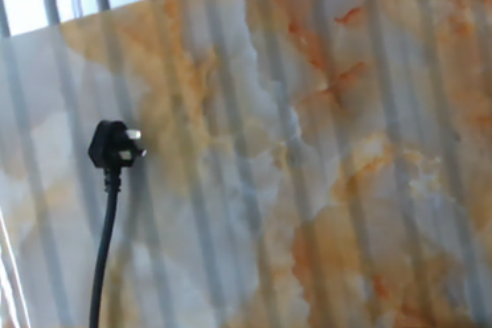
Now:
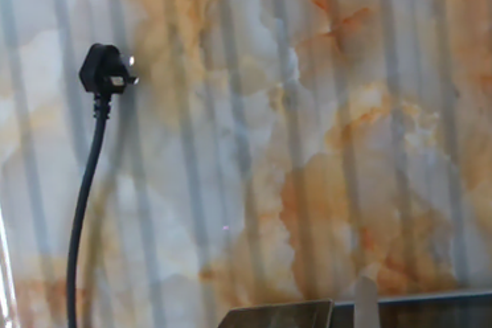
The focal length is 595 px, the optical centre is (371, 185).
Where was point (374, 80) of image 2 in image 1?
[375, 130]
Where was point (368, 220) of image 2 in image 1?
[380, 268]
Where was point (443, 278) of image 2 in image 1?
[461, 321]
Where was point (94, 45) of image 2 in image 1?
[101, 122]
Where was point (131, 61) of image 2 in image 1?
[138, 135]
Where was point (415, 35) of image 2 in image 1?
[411, 84]
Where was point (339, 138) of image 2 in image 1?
[344, 189]
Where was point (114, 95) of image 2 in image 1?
[123, 169]
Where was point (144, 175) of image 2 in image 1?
[159, 243]
